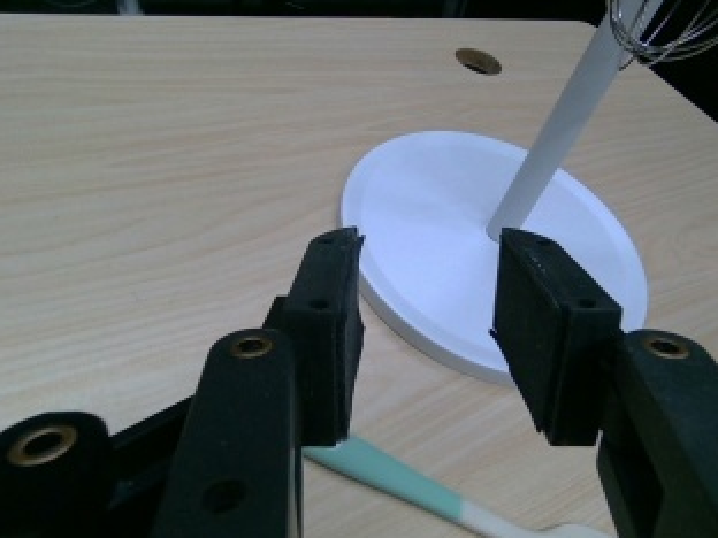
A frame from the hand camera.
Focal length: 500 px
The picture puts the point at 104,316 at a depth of 10 in.
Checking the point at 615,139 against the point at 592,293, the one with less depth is the point at 592,293.
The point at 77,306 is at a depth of 10 in.
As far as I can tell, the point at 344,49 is 18 in from the camera.
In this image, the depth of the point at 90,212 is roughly 11 in.
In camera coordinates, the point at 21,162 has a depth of 12 in.
